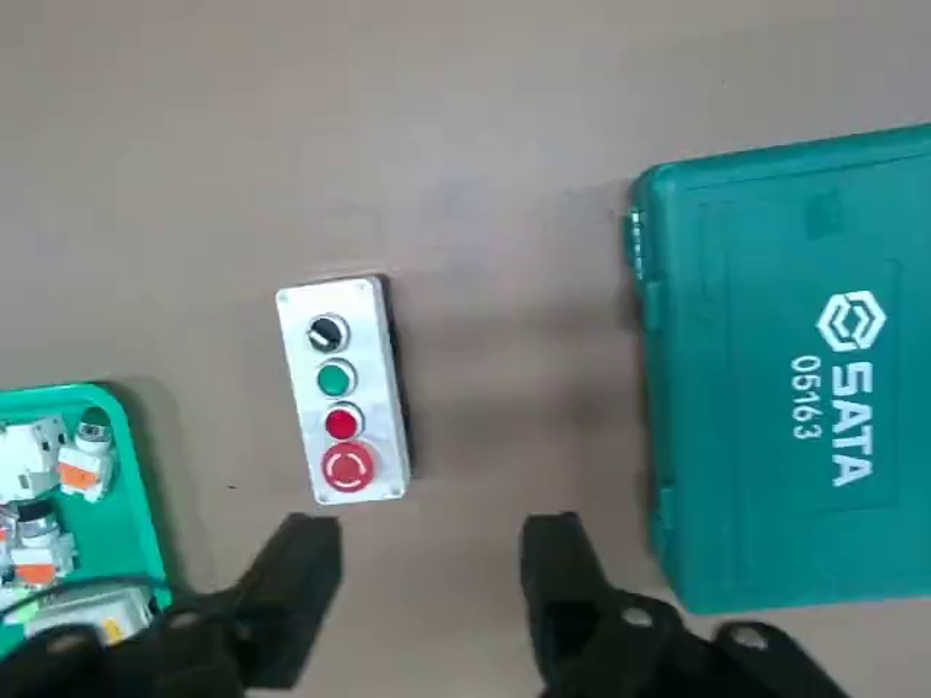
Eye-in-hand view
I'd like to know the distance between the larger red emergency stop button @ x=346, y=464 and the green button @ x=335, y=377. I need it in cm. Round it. 7 cm
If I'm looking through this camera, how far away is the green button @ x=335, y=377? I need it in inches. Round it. 16 in
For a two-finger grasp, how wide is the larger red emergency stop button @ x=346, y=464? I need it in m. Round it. 0.04 m
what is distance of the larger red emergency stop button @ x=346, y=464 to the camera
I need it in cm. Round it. 41 cm
